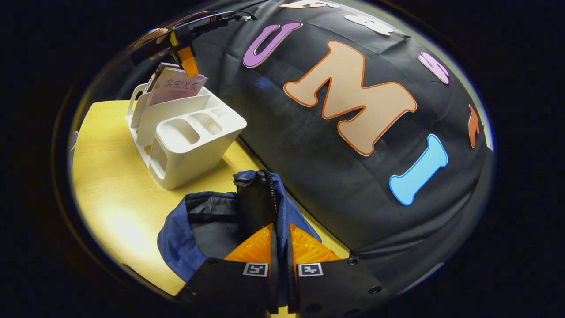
depth of pixel column 189, row 112 (inches) = 12.9
pixel column 245, row 146 farther than pixel column 358, row 134 by (inches) = 11.1
pixel column 212, row 140 camera range (inches) = 10.2
depth of pixel column 315, row 76 (inches) = 13.3
estimated depth of pixel column 347, row 122 (inches) = 14.0
pixel column 245, row 146–pixel column 315, row 76 distance (inches) = 17.8
Euclidean distance pixel column 347, row 122 to pixel column 380, row 226 (inches) = 17.8
pixel column 380, row 226 depth value (inches) = 15.4
